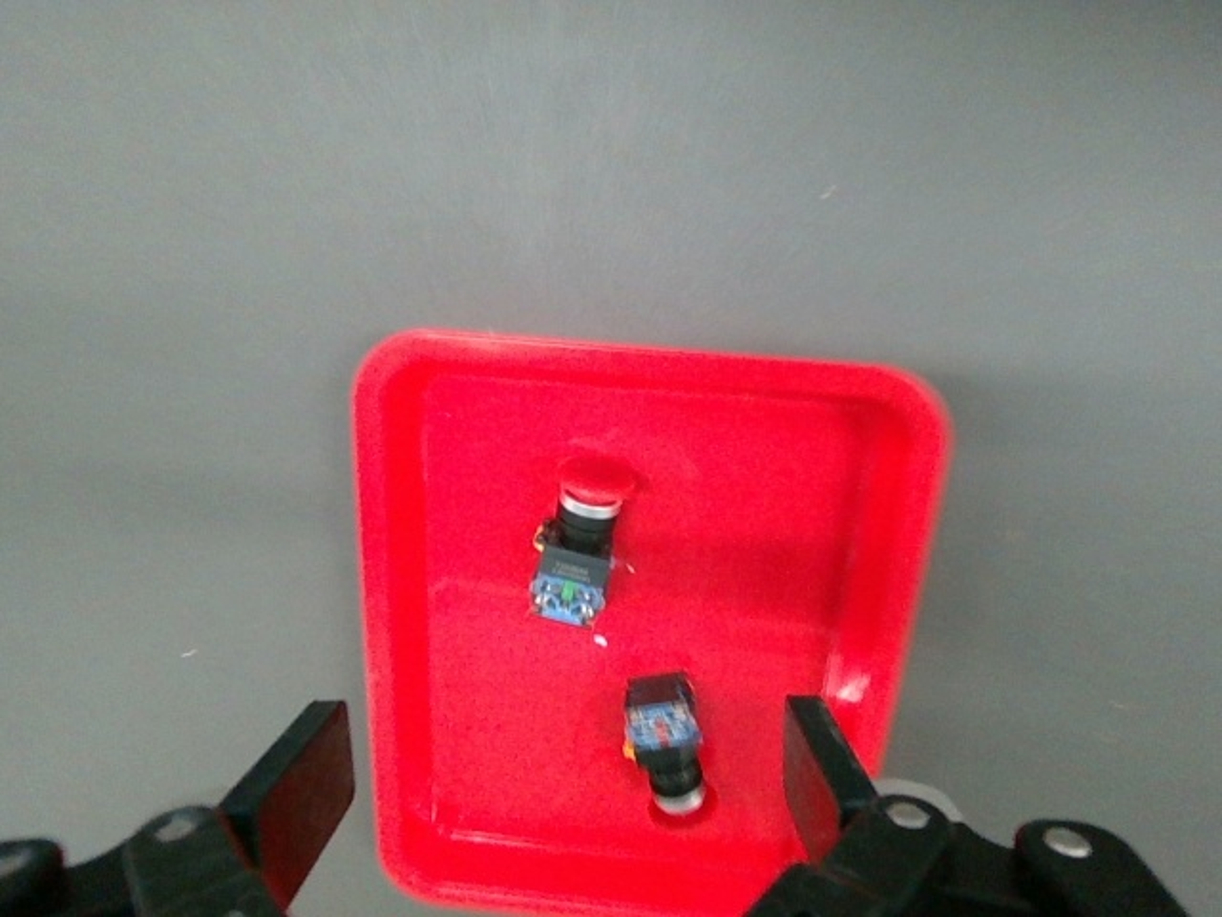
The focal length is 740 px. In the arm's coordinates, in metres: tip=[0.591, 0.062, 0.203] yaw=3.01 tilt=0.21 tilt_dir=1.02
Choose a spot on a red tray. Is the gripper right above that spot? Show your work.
Red tray: at (774, 533)
Going straight down, the gripper lands at: (632, 474)
Error right in the picture ≈ 0.070 m
Error up in the picture ≈ -0.031 m
Picture right, in the arm's axes = (cos(yaw), sin(yaw)) = (cos(3.01), sin(3.01)) = (-0.991, 0.131)
Picture up, in the arm's axes = (-sin(yaw), cos(yaw)) = (-0.131, -0.991)
Move = error right × picture right + error up × picture up = 0.070 × (-0.991, 0.131) + (-0.031) × (-0.131, -0.991) = (-0.065, 0.040) m
Goal = tip + move = (0.591, 0.062) + (-0.065, 0.040) = (0.526, 0.102) m
Distance to move = √((-0.065)² + 0.040²) = 0.076 m
Lined up (within 0.02 m)? 0.076 ≥ 0.02, so no
